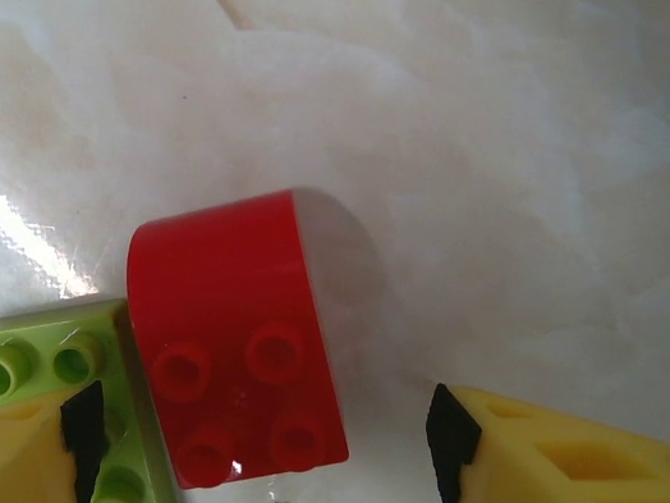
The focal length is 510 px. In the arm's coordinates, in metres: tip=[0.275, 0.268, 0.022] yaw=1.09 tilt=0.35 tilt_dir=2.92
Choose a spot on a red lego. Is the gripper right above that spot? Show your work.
Red lego: at (235, 344)
Going straight down, the gripper lands at: (265, 411)
Offset right in the picture ~ -0.005 m
Offset up in the picture ~ 0.016 m
Picture right, in the arm's axes = (cos(yaw), sin(yaw)) = (cos(1.09), sin(1.09)) = (0.462, 0.887)
Picture up, in the arm's axes = (-sin(yaw), cos(yaw)) = (-0.887, 0.462)
Move = offset right * picture right + offset up * picture up = -0.005 * (0.462, 0.887) + 0.016 * (-0.887, 0.462) = (-0.017, 0.003) m
Target = tip + move = (0.275, 0.268) + (-0.017, 0.003) = (0.258, 0.271) m
Length of the move = sqrt((-0.017)**2 + 0.003**2) = 0.017 m
Lined up (within 0.02 m)? 0.017 < 0.02, so yes
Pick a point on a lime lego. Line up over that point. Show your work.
Lime lego: at (45, 370)
Going straight down, the gripper lands at: (265, 411)
Offset right in the picture ~ -0.043 m
Offset up in the picture ~ 0.006 m
Picture right, in the arm's axes = (cos(yaw), sin(yaw)) = (cos(1.09), sin(1.09)) = (0.462, 0.887)
Picture up, in the arm's axes = (-sin(yaw), cos(yaw)) = (-0.887, 0.462)
Move = offset right * picture right + offset up * picture up = -0.043 * (0.462, 0.887) + 0.006 * (-0.887, 0.462) = (-0.025, -0.035) m
Target = tip + move = (0.275, 0.268) + (-0.025, -0.035) = (0.250, 0.233) m
Length of the move = sqrt((-0.025)**2 + (-0.035)**2) = 0.043 m
Lined up to begin with (within 0.02 m)? 0.043 >= 0.02, so no
